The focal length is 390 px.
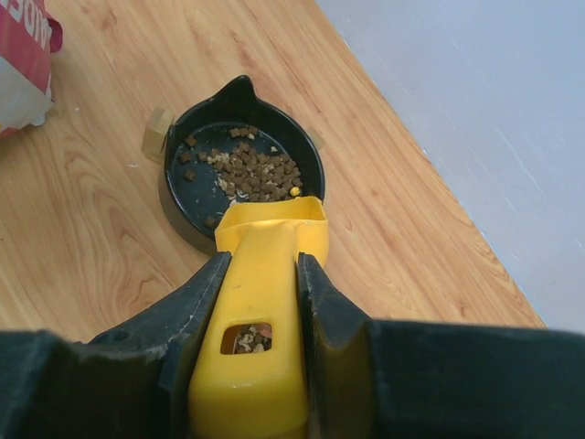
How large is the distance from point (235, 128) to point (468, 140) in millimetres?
250

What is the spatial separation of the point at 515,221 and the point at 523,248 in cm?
3.2

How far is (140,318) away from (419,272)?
35.8 centimetres

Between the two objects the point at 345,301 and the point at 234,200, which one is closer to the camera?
the point at 345,301

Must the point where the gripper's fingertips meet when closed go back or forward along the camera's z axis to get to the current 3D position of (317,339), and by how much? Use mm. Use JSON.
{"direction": "back", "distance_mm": 77}

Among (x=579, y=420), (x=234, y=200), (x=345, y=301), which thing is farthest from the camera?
(x=234, y=200)

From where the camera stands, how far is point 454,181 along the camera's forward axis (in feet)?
1.485

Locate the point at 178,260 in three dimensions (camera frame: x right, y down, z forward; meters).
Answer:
(-0.090, 0.032, 0.305)

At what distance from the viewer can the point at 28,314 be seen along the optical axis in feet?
0.825

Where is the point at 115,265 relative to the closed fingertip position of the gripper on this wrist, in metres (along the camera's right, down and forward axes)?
(-0.118, 0.017, 0.135)

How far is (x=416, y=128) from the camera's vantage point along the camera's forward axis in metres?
0.455

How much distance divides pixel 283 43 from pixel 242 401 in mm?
423

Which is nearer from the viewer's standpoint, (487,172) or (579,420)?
(579,420)

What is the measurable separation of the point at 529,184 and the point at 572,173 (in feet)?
0.124

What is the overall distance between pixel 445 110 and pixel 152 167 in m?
0.304

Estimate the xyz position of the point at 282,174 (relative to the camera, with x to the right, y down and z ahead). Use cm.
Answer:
(-0.8, -3.8, 33.0)

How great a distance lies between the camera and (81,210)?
0.286 m

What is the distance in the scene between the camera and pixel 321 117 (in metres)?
0.414

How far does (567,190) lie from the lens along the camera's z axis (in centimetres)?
37.2

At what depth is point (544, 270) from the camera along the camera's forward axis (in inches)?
16.79

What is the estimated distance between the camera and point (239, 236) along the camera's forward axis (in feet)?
0.550

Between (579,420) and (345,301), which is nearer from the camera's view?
(579,420)

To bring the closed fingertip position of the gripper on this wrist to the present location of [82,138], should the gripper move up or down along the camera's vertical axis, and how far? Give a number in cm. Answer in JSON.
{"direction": "up", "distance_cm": 8.2}

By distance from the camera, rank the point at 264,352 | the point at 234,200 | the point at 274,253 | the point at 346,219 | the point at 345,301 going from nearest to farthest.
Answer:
1. the point at 264,352
2. the point at 345,301
3. the point at 274,253
4. the point at 234,200
5. the point at 346,219

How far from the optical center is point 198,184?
303 mm

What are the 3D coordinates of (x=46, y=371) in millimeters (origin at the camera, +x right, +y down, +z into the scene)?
(-24, 15, 37)

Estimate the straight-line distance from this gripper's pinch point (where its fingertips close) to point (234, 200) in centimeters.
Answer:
16.9
